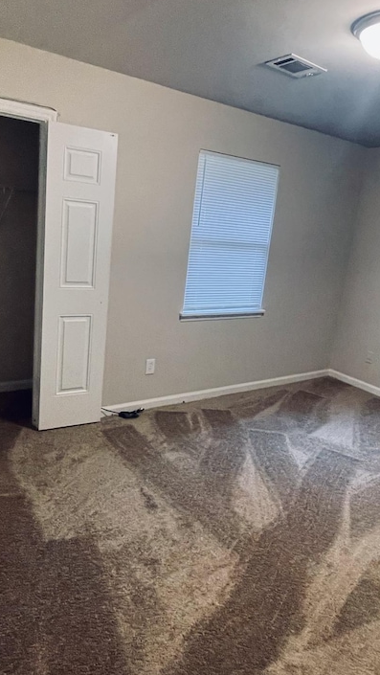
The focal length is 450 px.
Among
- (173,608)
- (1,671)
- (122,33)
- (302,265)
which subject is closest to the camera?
(1,671)

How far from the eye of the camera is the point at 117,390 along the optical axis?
3.63 meters

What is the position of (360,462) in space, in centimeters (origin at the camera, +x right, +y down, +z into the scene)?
(122, 90, 337)

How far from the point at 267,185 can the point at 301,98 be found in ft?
2.98

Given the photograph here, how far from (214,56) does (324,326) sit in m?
3.22

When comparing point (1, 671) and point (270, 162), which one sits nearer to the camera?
point (1, 671)

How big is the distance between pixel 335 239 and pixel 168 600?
12.8 feet

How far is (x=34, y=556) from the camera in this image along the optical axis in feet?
6.91

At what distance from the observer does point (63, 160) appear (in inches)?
112

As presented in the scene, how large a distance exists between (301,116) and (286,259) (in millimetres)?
1297

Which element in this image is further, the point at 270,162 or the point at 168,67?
the point at 270,162

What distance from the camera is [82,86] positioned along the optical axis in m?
2.88

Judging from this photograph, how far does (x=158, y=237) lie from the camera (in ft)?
11.5

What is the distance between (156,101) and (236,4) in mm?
1318

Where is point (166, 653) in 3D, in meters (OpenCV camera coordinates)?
(-0.09, 1.17, 1.74)

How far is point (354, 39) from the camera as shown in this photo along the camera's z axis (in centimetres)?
227

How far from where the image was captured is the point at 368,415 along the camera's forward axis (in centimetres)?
429

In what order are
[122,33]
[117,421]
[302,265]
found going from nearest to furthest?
[122,33] < [117,421] < [302,265]

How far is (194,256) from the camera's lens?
382 centimetres

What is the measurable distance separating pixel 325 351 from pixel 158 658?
4.04m

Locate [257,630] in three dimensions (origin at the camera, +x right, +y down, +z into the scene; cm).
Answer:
(27, 118, 189)

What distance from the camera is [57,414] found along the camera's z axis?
10.8 ft

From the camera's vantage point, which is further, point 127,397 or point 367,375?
point 367,375
